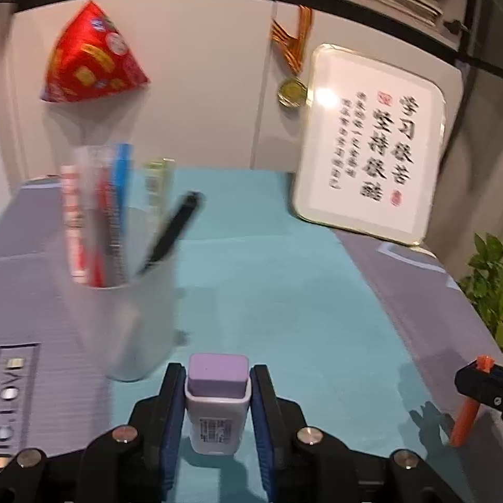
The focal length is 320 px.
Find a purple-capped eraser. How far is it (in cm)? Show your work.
Location: (215, 375)
Edge pixels: (187, 374), (248, 376)
Span in pixels = √((248 - 187)² + (376 - 374)²) = 61 px
Actual span ≈ 2.2 cm
Depth = focal length × actual span / span in pixels = 320 × 2.2 / 61 = 11.5 cm
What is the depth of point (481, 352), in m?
0.26
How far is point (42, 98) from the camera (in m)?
0.47
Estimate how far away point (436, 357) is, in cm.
25.0
